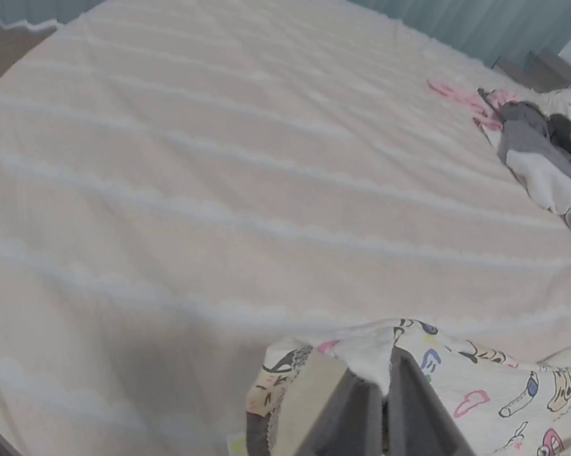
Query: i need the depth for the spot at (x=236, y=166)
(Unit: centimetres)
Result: About 27.8 cm.
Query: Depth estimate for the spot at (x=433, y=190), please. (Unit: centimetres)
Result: About 32.3 cm.
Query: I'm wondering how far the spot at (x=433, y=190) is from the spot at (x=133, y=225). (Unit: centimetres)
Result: About 32.0 cm.
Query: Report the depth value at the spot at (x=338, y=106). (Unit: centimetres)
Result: About 38.2 cm.
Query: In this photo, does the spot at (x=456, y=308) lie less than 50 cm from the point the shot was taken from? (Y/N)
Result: Y.
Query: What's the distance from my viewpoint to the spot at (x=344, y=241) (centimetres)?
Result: About 25.3 cm.
